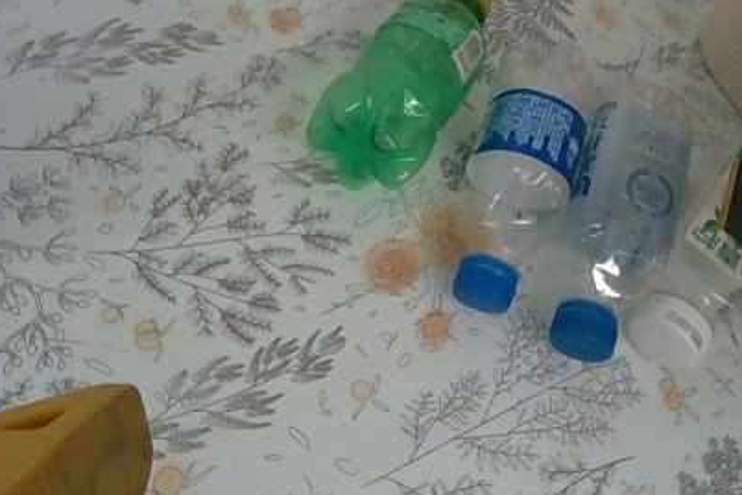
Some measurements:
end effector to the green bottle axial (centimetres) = 25
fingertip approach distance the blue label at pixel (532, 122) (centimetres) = 28
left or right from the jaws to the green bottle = left
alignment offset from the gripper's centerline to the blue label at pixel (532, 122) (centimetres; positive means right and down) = 4, 8
